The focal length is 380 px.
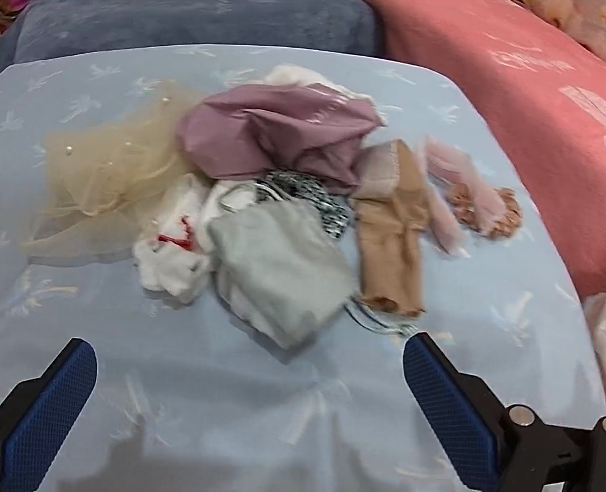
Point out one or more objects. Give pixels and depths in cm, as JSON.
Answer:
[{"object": "grey pouch", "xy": [279, 271], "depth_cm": 19.3}, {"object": "blue-grey cushion", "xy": [194, 14], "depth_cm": 52.8}, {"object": "mauve cloth", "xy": [279, 131], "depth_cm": 22.4}, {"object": "peach scrunchie", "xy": [487, 210], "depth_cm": 27.1}, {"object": "tan stocking", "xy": [389, 222], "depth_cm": 26.8}]

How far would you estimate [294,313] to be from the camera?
187 mm

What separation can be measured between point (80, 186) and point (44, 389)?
0.524 ft

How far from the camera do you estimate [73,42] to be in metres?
0.437

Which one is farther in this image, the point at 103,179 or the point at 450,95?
the point at 450,95

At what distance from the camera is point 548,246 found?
30.6 cm

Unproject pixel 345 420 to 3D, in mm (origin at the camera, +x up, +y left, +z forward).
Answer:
(-98, -26, 197)

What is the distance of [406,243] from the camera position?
26.2 cm

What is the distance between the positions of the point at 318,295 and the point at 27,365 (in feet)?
0.599

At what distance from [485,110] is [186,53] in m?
0.443

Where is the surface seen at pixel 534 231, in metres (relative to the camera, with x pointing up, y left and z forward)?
(0.011, -0.225, 0.314)

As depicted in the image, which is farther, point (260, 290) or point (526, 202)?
point (526, 202)

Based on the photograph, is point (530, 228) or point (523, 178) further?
point (523, 178)

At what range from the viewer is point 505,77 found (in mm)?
457

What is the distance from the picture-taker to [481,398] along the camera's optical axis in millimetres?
81

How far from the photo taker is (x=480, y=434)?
0.233 feet

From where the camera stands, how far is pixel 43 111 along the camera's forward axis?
0.322m

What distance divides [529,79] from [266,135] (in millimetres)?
453
